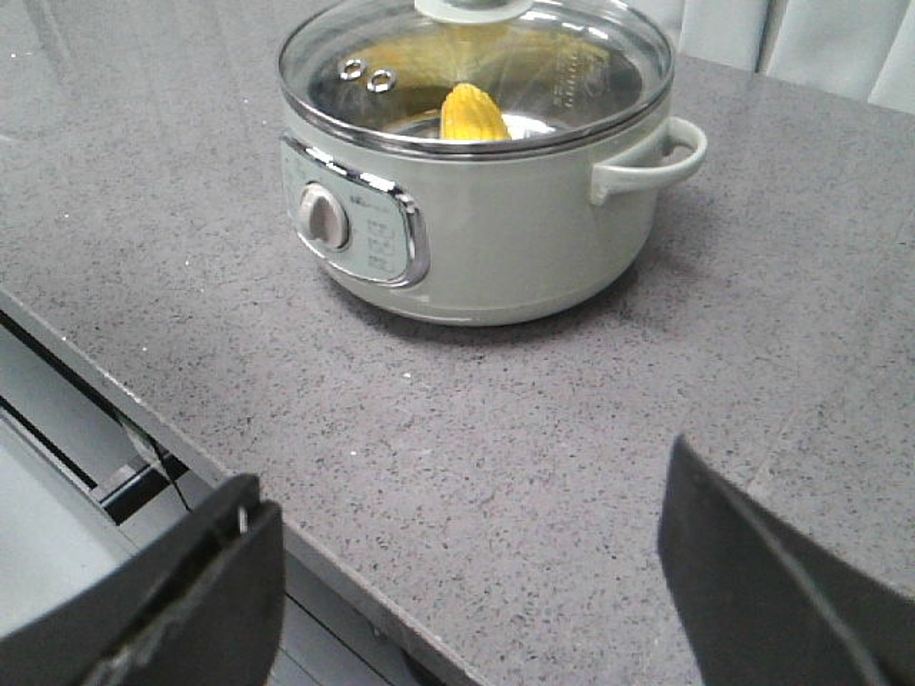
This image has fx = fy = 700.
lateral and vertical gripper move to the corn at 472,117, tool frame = right 0.007 meters, then up 0.036 meters
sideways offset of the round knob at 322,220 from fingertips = left 0.079 meters
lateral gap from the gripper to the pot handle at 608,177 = right 0.076 meters
